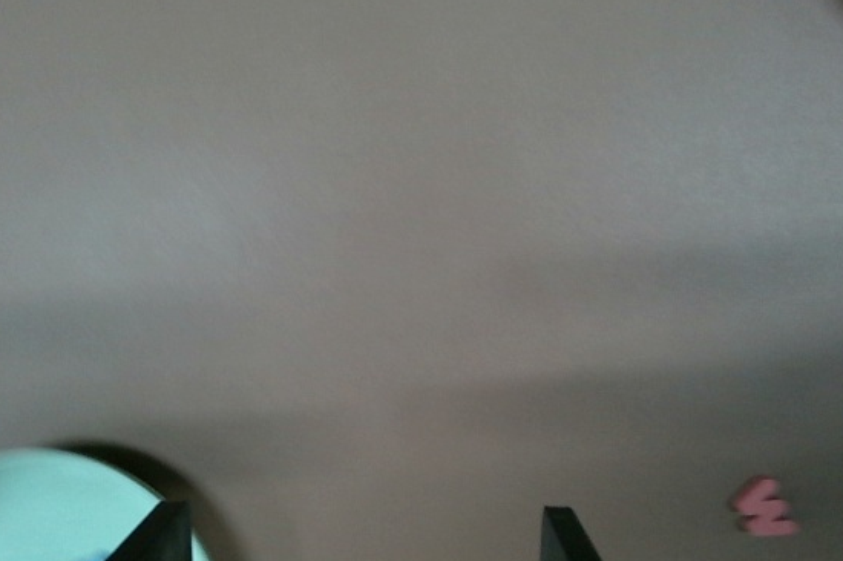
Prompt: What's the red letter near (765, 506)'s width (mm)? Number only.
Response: 28

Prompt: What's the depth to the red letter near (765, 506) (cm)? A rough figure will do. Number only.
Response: 34

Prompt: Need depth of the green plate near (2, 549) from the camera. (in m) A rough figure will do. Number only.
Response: 0.37

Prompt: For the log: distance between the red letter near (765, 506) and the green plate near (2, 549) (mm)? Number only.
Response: 463

